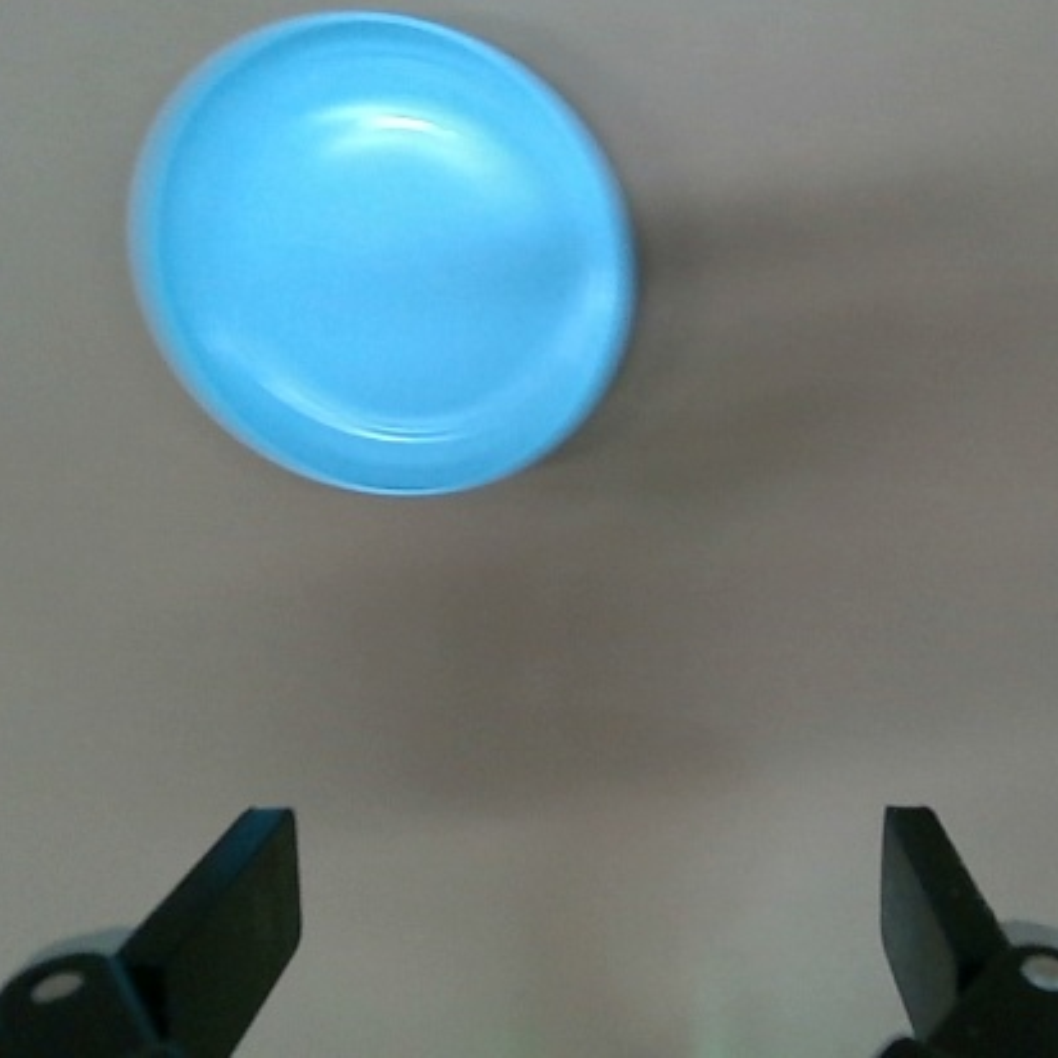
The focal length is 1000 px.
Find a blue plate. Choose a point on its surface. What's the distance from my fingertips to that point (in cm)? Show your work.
Where the fingertips would meet: pixel (593, 829), depth ≈ 16.4 cm
Blue plate: pixel (382, 236), depth ≈ 41.5 cm
Forward = object depth − fingertip depth = 41.5 − 16.4 = 25.1 cm
Right of the fingertips ≈ -10.4 cm
Down from the fingertips ≈ -15.3 cm
Total distance = √(forward² + right² + down²) = √(25.1² + (-10.4)² + (-15.3)²) = 31.2 cm
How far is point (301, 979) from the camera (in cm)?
57.8
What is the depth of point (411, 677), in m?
0.502
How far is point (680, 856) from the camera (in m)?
0.545
